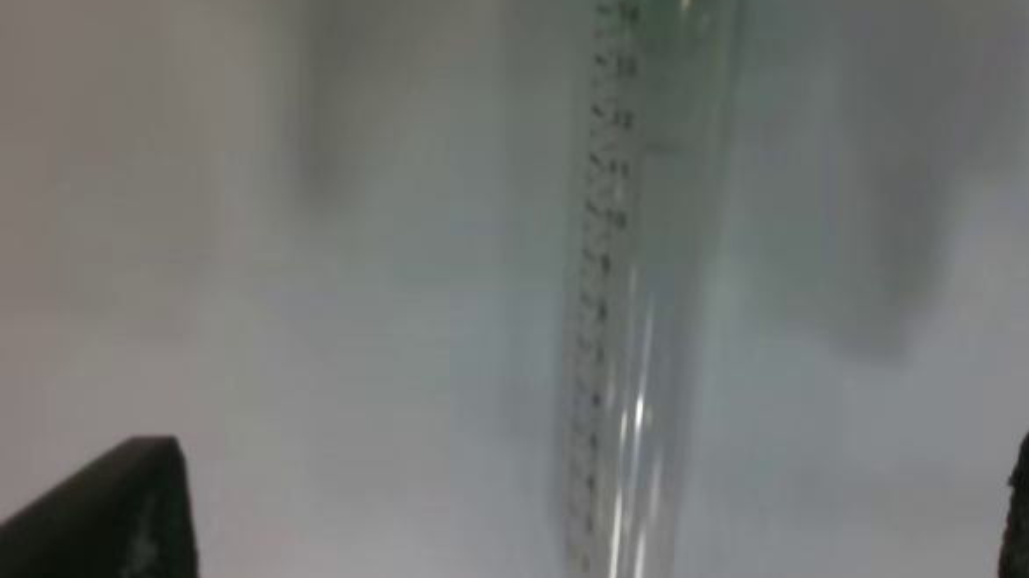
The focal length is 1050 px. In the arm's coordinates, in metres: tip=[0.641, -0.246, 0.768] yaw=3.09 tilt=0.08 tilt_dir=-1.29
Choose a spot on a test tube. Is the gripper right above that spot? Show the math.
Test tube: at (652, 289)
Going straight down, the gripper lands at: (595, 377)
Error right in the picture ≈ 0.008 m
Error up in the picture ≈ 0.013 m
Picture right, in the arm's axes = (cos(yaw), sin(yaw)) = (cos(3.09), sin(3.09)) = (-0.999, 0.052)
Picture up, in the arm's axes = (-sin(yaw), cos(yaw)) = (-0.052, -0.999)
Move = error right × picture right + error up × picture up = 0.008 × (-0.999, 0.052) + 0.013 × (-0.052, -0.999) = (-0.009, -0.013) m
Goal = tip + move = (0.641, -0.246) + (-0.009, -0.013) = (0.632, -0.259) m
Length of the move = √((-0.009)² + (-0.013)²) = 0.016 m
Lined up (within 0.02 m)? 0.016 < 0.02, so yes
